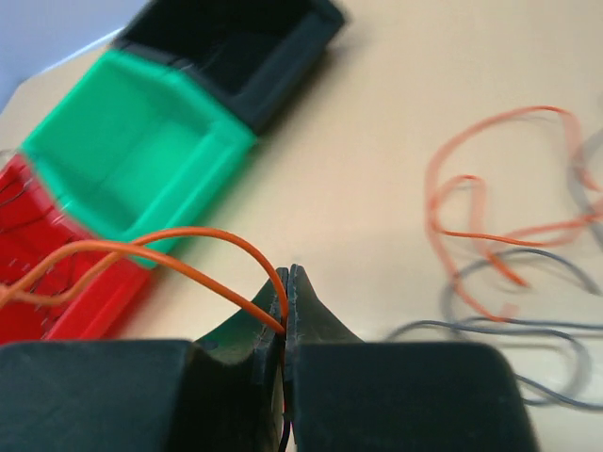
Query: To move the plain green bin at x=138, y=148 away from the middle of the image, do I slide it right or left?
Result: left
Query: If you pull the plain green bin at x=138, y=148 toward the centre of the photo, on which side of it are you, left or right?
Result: right
